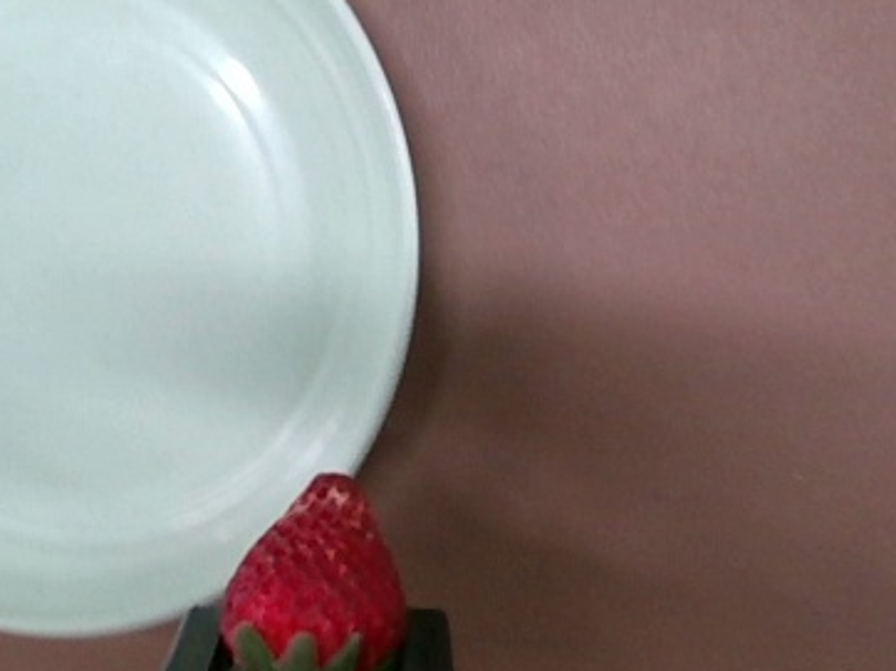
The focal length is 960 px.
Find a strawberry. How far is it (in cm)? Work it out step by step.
Pixel: (313, 600)
Opposite edges: (221, 620), (399, 587)
Apparent size = sqrt((399 - 221)^2 + (620 - 587)^2) = 181 px
Physical size ≈ 2.8 cm
Distance from the camera = focal length * physical size / apparent size = 960 * 2.8 / 181 = 14.9 cm
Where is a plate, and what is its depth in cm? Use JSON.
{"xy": [110, 95], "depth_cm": 24.6}
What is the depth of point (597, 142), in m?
0.229
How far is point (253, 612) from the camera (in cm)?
14.1
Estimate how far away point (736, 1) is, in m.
0.220
